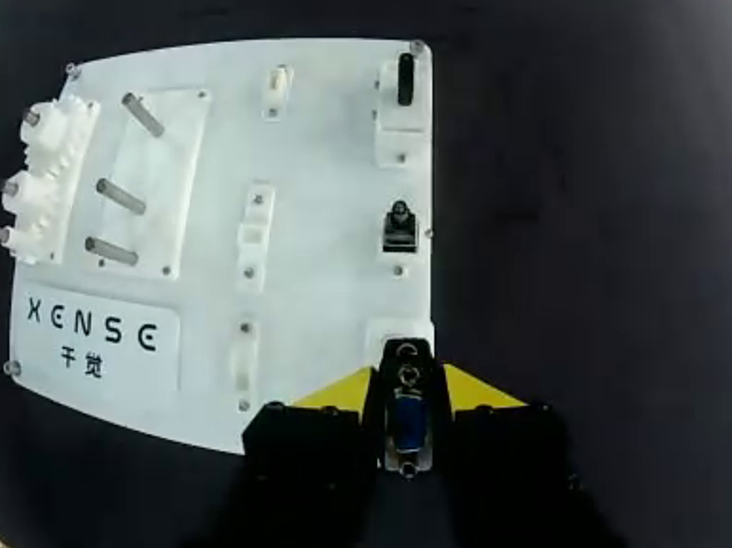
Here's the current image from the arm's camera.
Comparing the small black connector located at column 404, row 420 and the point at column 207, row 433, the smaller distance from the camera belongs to the small black connector located at column 404, row 420.
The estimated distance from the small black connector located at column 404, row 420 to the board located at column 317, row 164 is 6.0 inches.
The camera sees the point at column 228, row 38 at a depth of 9.6 inches.
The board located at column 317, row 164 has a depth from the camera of 8.6 inches.
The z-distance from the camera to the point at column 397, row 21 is 9.5 inches.
